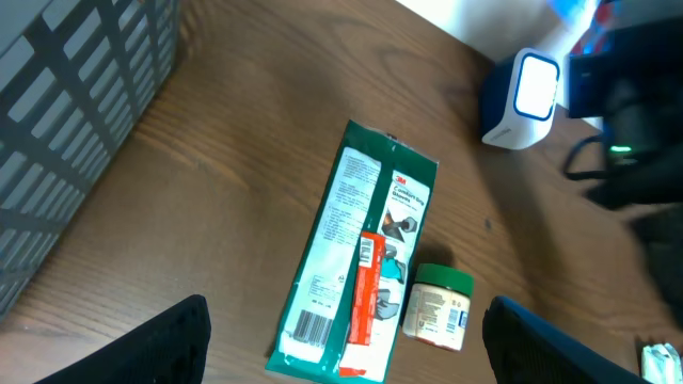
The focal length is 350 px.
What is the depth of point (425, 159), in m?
0.475
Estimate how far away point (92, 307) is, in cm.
31.3
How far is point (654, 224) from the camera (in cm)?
21.1
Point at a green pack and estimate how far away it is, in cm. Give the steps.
Pixel: (380, 181)
Edge pixels: (307, 244), (406, 276)
Span in pixels = √((406 - 307)² + (276 - 244)²) = 104 px
Actual span ≈ 12.8 cm
Distance from the camera = focal length × actual span / span in pixels = 350 × 12.8 / 104 = 43.1 cm
